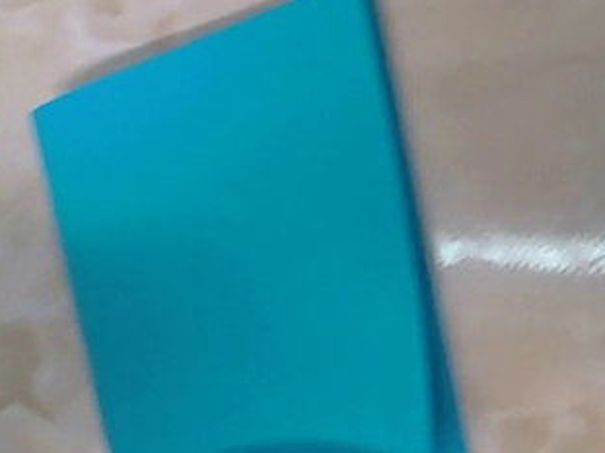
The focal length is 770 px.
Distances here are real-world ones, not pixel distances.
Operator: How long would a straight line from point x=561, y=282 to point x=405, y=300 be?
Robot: 3.0 centimetres
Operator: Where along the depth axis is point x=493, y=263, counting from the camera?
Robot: 13.9 centimetres
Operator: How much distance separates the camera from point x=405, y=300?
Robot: 14.8 centimetres
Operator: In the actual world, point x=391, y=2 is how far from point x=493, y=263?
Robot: 5.3 centimetres
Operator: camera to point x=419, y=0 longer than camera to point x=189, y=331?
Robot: no
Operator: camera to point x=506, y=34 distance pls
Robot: 13.5 centimetres
